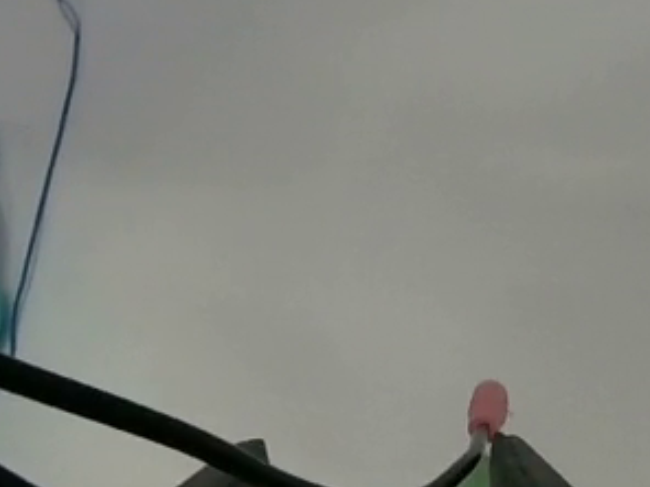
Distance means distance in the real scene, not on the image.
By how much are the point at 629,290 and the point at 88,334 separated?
10.32 inches

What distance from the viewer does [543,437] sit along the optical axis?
261mm

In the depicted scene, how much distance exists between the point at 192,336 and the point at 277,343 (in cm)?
5.0

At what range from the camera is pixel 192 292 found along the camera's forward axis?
38.9 centimetres

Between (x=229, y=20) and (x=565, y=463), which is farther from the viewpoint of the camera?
(x=229, y=20)

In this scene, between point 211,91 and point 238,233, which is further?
point 211,91

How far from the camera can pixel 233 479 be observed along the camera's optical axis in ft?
0.410

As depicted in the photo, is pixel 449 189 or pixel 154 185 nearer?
pixel 449 189

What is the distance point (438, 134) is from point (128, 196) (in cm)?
17.7

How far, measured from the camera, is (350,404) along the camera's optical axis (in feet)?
1.024

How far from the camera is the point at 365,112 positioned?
36.7 cm

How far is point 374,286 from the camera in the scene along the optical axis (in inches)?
12.89

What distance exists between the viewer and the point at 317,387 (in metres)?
0.325

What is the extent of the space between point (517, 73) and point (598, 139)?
1.89 inches

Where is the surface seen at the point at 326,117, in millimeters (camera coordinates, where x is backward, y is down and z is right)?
(-381, -53, 1)

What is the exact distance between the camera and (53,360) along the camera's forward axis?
1.415ft

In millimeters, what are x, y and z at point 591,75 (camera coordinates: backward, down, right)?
(-305, -59, 94)

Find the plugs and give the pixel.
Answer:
[488, 406]
